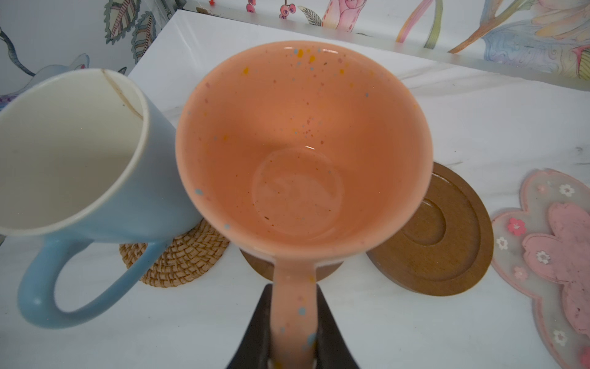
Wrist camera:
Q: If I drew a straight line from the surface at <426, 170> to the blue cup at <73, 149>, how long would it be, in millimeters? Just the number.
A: 199
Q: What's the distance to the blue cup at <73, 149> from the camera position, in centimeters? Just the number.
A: 12.9
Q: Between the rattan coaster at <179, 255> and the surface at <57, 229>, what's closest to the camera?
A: surface at <57, 229>
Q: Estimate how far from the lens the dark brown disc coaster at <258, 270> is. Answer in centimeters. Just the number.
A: 17.0
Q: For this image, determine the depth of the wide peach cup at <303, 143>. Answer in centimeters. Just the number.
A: 16.5
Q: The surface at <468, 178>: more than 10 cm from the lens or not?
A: yes
